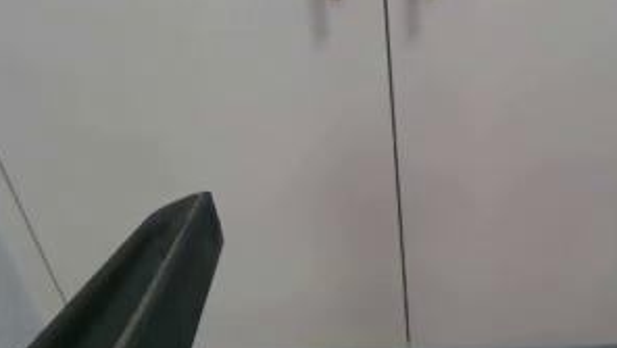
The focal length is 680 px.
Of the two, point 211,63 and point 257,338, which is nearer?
point 211,63

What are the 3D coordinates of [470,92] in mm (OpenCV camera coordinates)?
(149, -75, 628)

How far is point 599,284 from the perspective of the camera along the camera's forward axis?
0.731m

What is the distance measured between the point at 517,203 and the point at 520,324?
17.5 centimetres

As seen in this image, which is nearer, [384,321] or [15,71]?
[15,71]

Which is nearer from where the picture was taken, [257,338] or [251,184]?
[251,184]

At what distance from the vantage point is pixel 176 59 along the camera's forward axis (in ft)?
2.118

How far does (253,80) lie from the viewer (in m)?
0.648

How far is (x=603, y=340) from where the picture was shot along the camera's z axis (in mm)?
773

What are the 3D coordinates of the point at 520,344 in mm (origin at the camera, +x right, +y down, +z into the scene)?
(257, 207, 796)

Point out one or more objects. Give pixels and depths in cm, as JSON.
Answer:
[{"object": "cabinet doors", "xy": [376, 71], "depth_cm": 62.9}]

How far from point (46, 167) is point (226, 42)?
0.232m

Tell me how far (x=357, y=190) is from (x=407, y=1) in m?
0.200

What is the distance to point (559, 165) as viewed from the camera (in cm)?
65.7

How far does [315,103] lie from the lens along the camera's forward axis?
0.654m

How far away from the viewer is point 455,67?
0.617 m

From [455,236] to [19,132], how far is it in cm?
43.5

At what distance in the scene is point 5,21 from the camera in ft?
2.121
